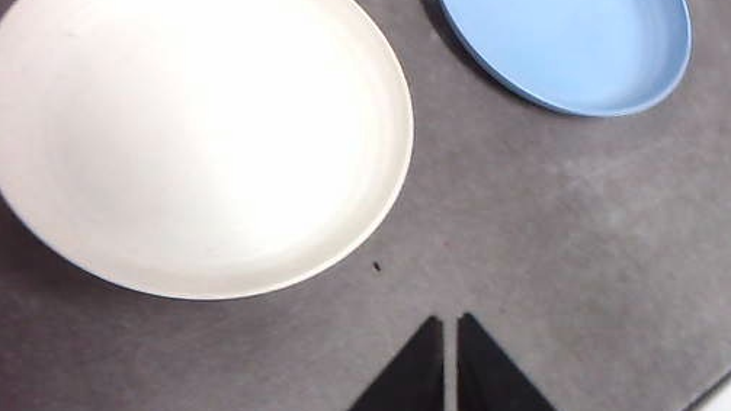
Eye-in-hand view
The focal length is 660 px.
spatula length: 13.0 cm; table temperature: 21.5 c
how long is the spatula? 13.0 cm
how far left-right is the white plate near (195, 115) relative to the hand 5.2 inches to the left
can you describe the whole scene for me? a large white plate and a blue plate sit on a dark grey surface, both partly cut off by the edges of the photo. the black gripper fingers show at the bottom, and there's a tiny dark speck on the surface near the white plate. both plates look empty.
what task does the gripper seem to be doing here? unclear, maybe handling dishes
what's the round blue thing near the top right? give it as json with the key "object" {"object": "plate"}
